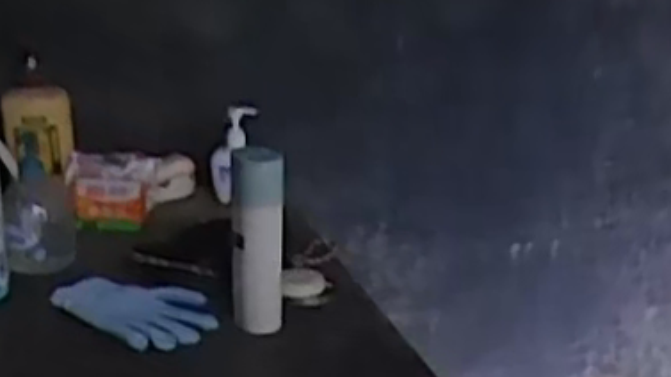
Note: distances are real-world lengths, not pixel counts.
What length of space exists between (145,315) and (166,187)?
0.478m

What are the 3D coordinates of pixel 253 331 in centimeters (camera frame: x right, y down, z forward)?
(-8.9, 15.6, 121.8)

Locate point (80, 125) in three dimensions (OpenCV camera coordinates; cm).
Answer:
(-35.9, -8.7, 165.1)

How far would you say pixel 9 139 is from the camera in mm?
1472

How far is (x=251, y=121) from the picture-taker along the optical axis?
5.180 ft

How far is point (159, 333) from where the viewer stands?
116.0 centimetres

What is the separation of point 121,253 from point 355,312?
13.23 inches

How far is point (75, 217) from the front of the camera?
4.763 feet

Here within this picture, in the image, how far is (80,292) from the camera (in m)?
1.240

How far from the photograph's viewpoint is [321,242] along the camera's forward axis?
1.431 m

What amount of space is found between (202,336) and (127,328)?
0.075m

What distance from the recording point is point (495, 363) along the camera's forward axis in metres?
1.824

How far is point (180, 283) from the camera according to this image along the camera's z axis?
1.313 metres

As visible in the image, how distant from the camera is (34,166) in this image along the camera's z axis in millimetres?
1430

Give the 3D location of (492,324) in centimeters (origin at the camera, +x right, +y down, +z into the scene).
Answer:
(25.1, 21.8, 176.2)

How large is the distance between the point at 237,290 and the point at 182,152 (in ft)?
1.599
